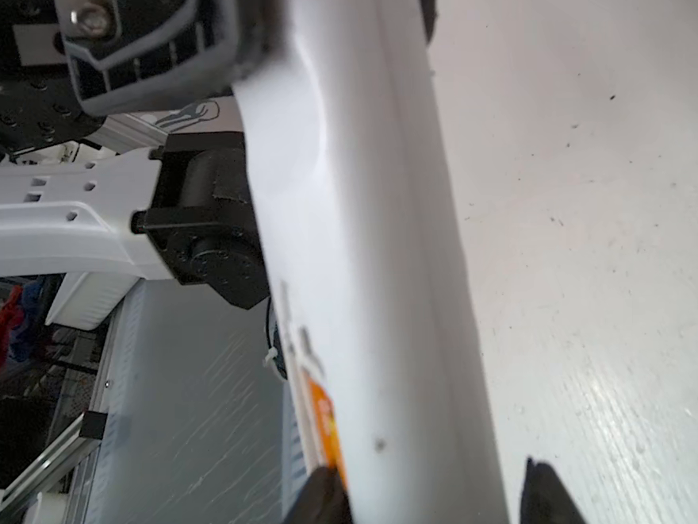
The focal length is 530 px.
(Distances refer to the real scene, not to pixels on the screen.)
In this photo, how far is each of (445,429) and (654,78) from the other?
266 millimetres

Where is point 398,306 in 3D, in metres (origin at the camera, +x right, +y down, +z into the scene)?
(0.006, 0.005, 0.063)

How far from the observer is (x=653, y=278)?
0.23 m

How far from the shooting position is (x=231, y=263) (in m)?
0.33

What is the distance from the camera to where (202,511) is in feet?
1.59

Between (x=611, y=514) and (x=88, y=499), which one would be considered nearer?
(x=611, y=514)

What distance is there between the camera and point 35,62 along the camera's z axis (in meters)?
0.13

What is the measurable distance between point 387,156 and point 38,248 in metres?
0.32

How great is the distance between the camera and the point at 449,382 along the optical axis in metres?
0.06

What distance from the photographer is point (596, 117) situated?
0.917 ft

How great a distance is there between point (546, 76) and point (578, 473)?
0.707ft

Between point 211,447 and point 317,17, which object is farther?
point 211,447

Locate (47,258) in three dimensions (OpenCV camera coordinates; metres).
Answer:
(-0.164, -0.005, 0.331)

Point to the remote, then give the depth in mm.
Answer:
(374, 209), 61 mm

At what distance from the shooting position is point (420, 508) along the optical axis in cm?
6.7

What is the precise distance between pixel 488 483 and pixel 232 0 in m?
0.06

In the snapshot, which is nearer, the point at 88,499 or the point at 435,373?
the point at 435,373

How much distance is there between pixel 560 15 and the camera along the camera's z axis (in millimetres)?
324

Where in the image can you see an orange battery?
(325, 416)
